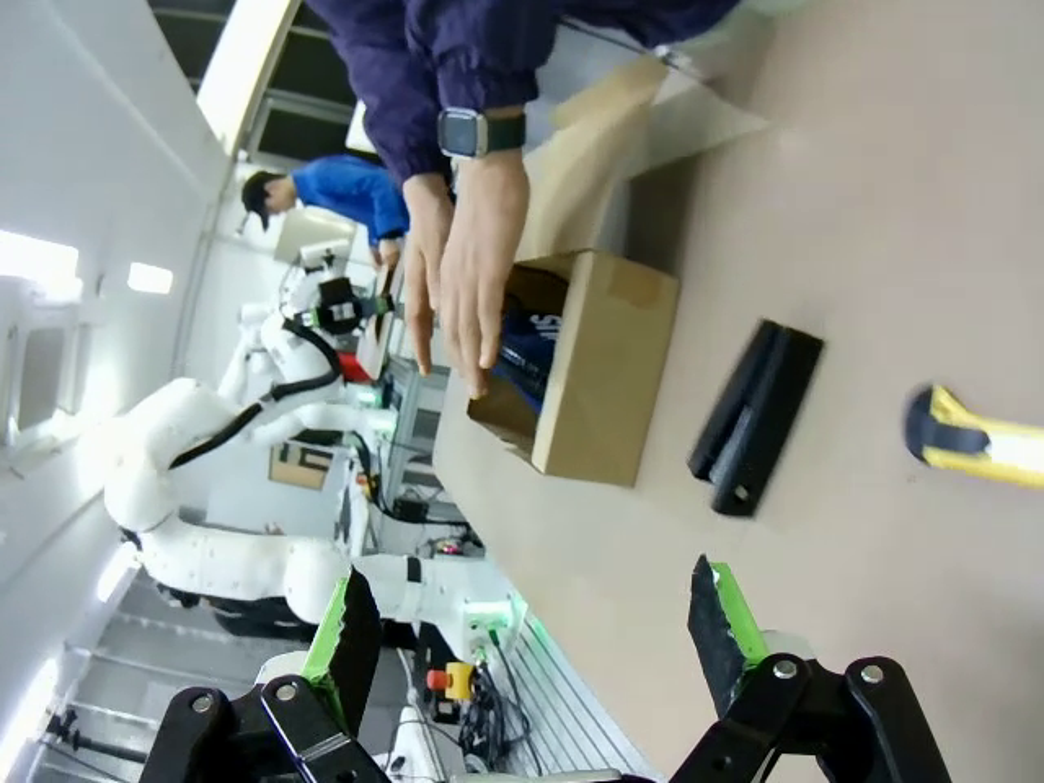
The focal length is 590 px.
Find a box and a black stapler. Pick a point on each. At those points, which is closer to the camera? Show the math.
Box: at (617, 302), depth ≈ 46.3 cm
Black stapler: at (741, 441), depth ≈ 34.6 cm
Comparison: 34.6 < 46.3
Answer: black stapler
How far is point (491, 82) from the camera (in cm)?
37.6
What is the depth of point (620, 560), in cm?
49.1
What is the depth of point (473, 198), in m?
0.416
